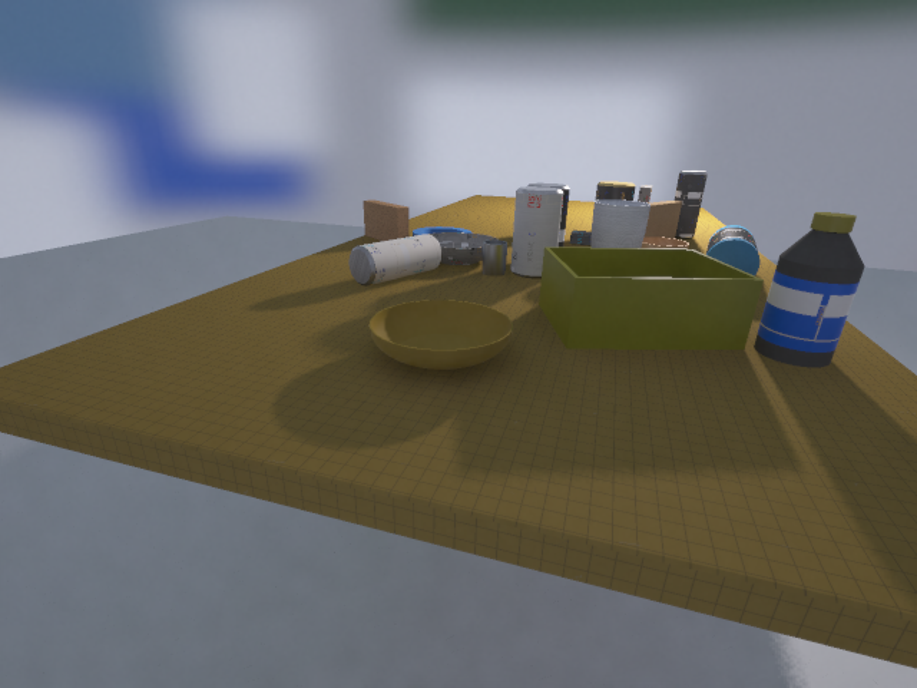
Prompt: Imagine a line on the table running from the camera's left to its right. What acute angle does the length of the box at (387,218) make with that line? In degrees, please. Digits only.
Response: 50

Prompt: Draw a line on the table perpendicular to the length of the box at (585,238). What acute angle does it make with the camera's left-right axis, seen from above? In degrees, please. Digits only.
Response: 71

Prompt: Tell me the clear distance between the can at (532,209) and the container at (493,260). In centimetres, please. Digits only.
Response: 0.8

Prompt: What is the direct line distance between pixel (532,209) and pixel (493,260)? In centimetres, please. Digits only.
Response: 8.8

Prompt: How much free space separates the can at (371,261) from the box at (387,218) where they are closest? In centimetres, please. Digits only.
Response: 15.2

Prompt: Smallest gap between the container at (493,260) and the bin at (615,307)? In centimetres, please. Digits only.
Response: 13.5

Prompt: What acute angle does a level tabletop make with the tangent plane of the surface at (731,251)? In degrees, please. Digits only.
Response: 90

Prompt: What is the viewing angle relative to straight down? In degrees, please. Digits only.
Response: 67

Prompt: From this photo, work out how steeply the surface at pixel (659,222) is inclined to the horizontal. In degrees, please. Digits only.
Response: 90

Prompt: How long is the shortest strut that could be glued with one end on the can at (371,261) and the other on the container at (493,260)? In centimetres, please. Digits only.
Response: 5.9

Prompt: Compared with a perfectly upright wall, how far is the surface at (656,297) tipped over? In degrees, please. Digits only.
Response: 0

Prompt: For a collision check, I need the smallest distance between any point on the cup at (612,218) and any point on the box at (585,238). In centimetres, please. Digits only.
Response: 11.9

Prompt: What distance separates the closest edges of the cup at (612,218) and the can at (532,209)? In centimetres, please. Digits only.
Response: 7.7

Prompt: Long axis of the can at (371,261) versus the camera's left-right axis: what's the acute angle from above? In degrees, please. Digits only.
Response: 49

